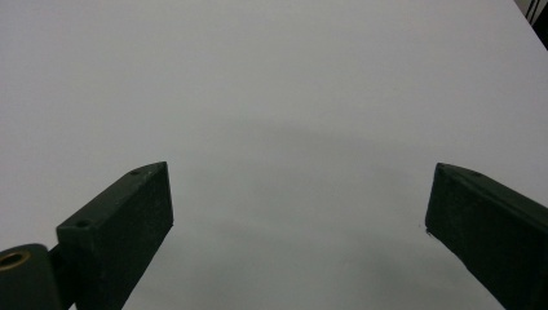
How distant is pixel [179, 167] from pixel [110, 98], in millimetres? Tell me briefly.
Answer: Taking depth into account, pixel [110, 98] and pixel [179, 167] are 73 mm apart.
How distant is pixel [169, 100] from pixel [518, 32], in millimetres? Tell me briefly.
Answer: Taking depth into account, pixel [518, 32] and pixel [169, 100] are 274 mm apart.
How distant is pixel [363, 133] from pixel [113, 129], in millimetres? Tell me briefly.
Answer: Taking depth into account, pixel [113, 129] and pixel [363, 133] are 137 mm apart.
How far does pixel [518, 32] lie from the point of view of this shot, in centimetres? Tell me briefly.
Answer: Pixel [518, 32] has a depth from the camera of 22.5 cm.
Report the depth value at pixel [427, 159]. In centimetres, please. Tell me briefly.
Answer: The z-distance from the camera to pixel [427, 159] is 14.3 cm.
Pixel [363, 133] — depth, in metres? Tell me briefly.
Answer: Along the camera's viewing axis, pixel [363, 133] is 0.154 m out.
